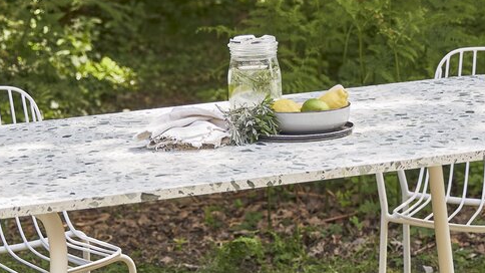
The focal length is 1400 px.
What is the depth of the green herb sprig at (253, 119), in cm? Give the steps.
Edge pixels: (229, 128), (277, 118)
True span: about 13.1 cm
Apparent span = sqrt((277 - 229)^2 + (128 - 118)^2) = 49 px
Distance = focal length * true span / apparent span = 1400 * 13.1 / 49 = 374.3 cm
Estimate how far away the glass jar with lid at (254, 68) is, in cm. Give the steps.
Edge pixels: (249, 34), (249, 107)
True span: about 19.8 cm
Apparent span = 107 - 34 = 73 px
Distance = focal length * true span / apparent span = 1400 * 19.8 / 73 = 379.7 cm
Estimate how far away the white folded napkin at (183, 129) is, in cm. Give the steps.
Edge pixels: (136, 135), (229, 132)
True span: about 25.3 cm
Apparent span = sqrt((229 - 136)^2 + (135 - 132)^2) = 93 px
Distance = focal length * true span / apparent span = 1400 * 25.3 / 93 = 380.9 cm
